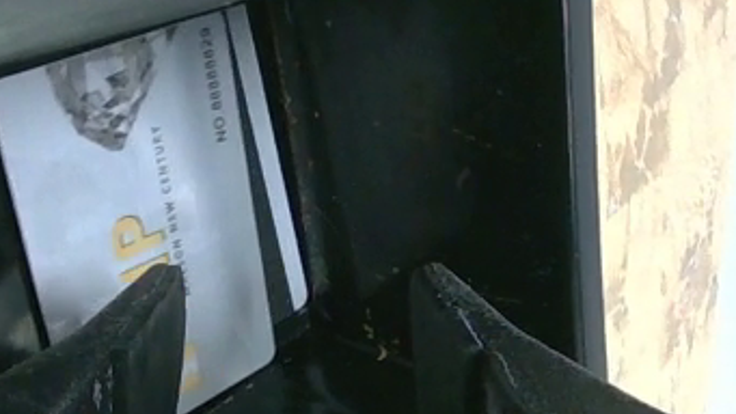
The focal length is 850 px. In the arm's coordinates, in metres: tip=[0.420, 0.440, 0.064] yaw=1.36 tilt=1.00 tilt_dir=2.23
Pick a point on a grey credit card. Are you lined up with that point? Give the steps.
Grey credit card: pixel (137, 210)
Going straight down, the gripper lands at: (159, 239)
Offset right in the image ≈ -0.006 m
Offset up in the image ≈ 0.007 m
Image right, in the arm's axes = (cos(yaw), sin(yaw)) = (cos(1.36), sin(1.36)) = (0.209, 0.978)
Image up, in the arm's axes = (-sin(yaw), cos(yaw)) = (-0.978, 0.209)
Move = offset right × image right + offset up × image up = -0.006 × (0.209, 0.978) + 0.007 × (-0.978, 0.209) = (-0.008, -0.004) m
Target = tip + move = (0.420, 0.440) + (-0.008, -0.004) = (0.412, 0.436) m
Length of the move = √((-0.008)² + (-0.004)²) = 0.009 m
Lined up (within 0.02 m)? 0.009 < 0.02, so yes
